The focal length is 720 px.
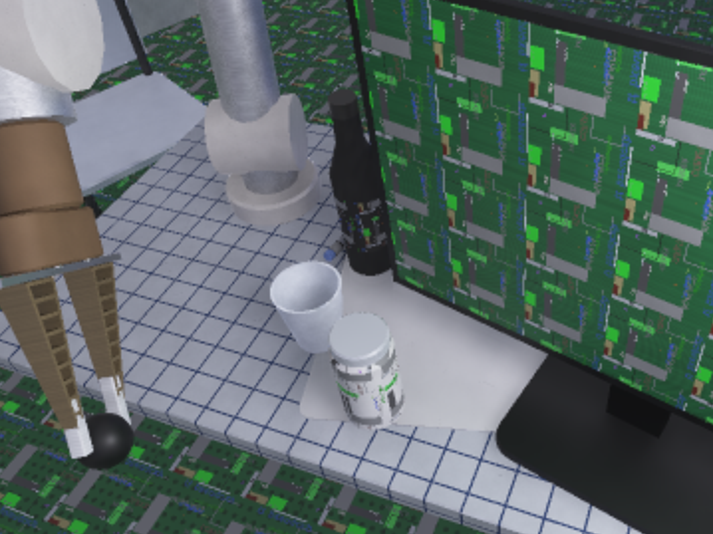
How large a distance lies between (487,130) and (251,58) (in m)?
0.414

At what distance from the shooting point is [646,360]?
57.7cm

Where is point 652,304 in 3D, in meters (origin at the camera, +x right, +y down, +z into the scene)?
(0.229, 0.029, 0.532)

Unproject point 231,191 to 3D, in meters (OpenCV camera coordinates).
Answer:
(-0.162, -0.100, 0.978)

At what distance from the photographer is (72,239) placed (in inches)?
20.61

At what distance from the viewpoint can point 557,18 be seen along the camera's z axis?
43.3 centimetres

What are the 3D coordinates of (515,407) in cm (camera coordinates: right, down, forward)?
(15.8, 14.0, 70.1)

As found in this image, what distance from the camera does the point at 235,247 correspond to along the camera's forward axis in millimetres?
952

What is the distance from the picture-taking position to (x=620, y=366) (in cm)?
60.4

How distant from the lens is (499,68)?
0.487 m

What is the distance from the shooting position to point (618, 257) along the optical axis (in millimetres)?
524

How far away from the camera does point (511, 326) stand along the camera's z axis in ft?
2.211

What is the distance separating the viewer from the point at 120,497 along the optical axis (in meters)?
1.800

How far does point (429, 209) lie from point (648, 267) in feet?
0.675
